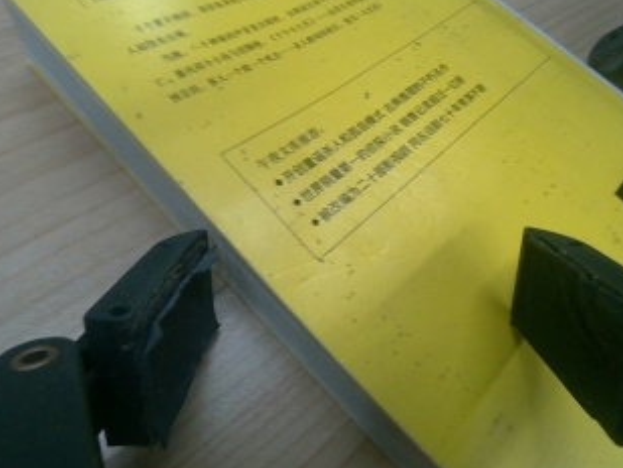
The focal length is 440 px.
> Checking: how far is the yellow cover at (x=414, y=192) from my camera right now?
About 10 cm
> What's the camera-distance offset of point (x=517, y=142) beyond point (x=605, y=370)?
About 5 cm
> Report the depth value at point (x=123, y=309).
About 6 cm
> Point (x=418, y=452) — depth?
About 8 cm
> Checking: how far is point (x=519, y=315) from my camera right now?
About 9 cm
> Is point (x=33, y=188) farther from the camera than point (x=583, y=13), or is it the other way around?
Point (x=583, y=13)
